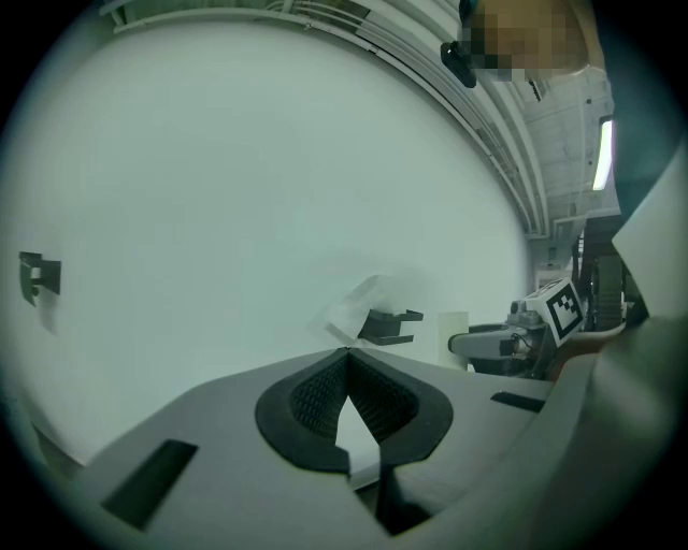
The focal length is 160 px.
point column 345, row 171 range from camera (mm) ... 451
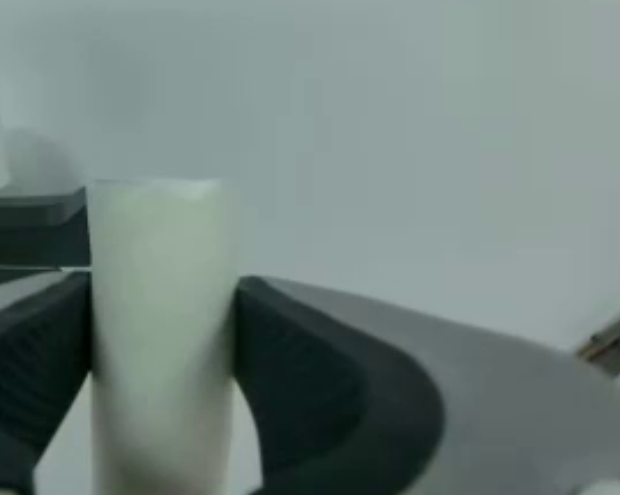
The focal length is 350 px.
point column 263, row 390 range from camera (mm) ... 114
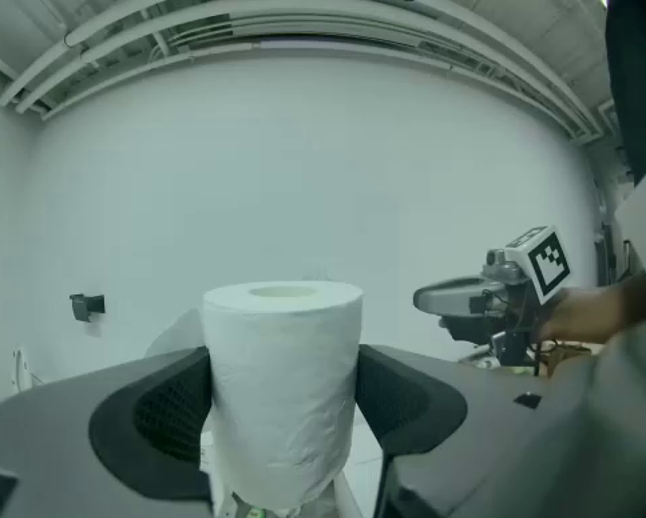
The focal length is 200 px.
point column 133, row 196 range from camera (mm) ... 731
